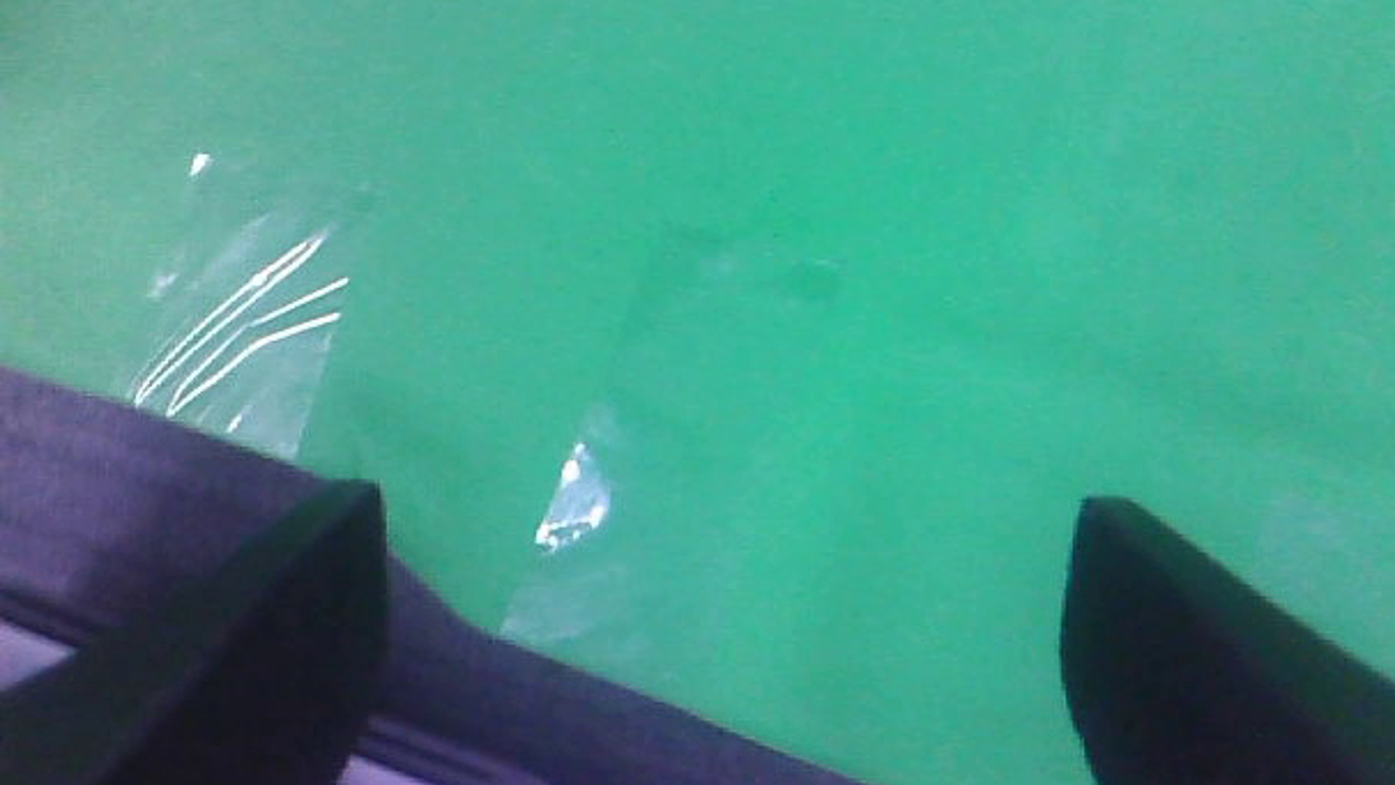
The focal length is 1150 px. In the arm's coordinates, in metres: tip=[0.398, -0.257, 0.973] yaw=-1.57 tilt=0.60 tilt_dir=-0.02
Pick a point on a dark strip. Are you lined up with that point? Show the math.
Dark strip: at (578, 774)
Spot straight below the gripper: (703, 557)
Error right in the picture ≈ -0.034 m
Error up in the picture ≈ -0.060 m
Picture right, in the arm's axes = (cos(yaw), sin(yaw)) = (cos(-1.57), sin(-1.57)) = (0.001, -1.000)
Picture up, in the arm's axes = (-sin(yaw), cos(yaw)) = (1.000, 0.001)
Move = error right * picture right + error up * picture up = -0.034 * (0.001, -1.000) + (-0.060) * (1.000, 0.001) = (-0.060, 0.034) m
New position = tip + move = (0.398, -0.257) + (-0.060, 0.034) = (0.338, -0.223) m
Distance to move = sqrt((-0.060)^2 + 0.034^2) = 0.069 m
Lined up (within 0.02 m)? 0.069 >= 0.02, so no
